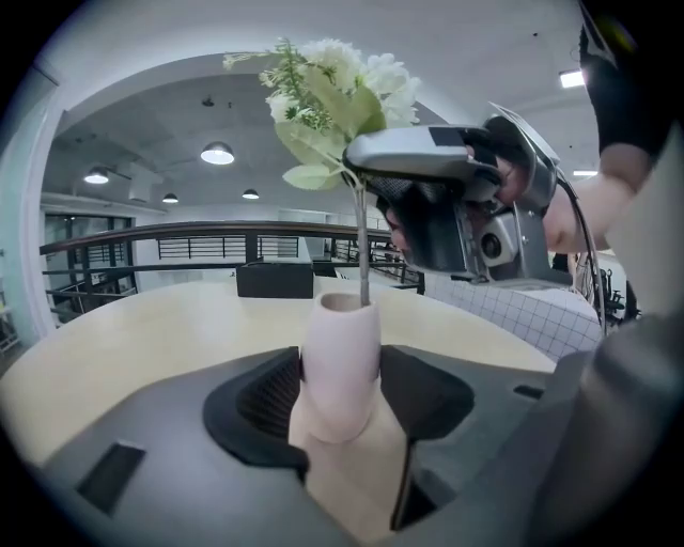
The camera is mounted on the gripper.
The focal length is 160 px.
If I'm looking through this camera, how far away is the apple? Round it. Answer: no apple in this image
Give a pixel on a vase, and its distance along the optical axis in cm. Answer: (342, 358), 8 centimetres
